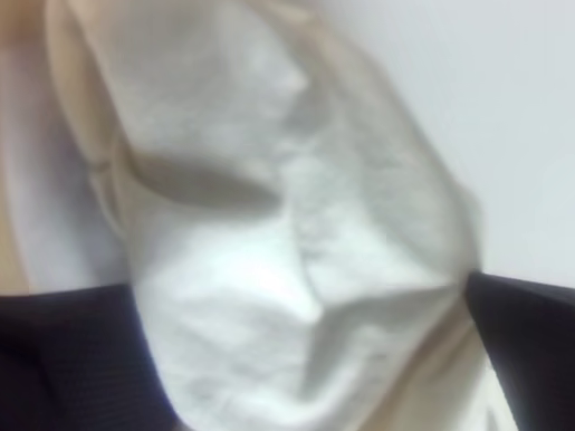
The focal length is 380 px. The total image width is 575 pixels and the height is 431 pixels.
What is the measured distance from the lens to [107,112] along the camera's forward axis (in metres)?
0.10

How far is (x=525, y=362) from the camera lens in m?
0.07

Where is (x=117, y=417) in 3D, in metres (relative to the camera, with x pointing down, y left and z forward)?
(0.039, 0.035, 0.063)

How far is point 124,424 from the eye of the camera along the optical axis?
2.53 inches

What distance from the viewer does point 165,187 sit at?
0.358ft

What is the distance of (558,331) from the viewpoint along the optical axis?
0.181ft

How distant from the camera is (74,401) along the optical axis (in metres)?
0.05

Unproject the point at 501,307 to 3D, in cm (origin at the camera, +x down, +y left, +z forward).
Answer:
(2.3, -4.9, 7.7)

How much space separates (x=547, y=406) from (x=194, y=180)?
0.340ft

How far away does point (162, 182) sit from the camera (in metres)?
0.11

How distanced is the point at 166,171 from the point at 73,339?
0.207 feet

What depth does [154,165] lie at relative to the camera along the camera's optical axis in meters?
0.11

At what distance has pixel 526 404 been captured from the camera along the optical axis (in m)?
0.06

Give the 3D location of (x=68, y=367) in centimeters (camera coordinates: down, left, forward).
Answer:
(2.5, 3.6, 5.1)
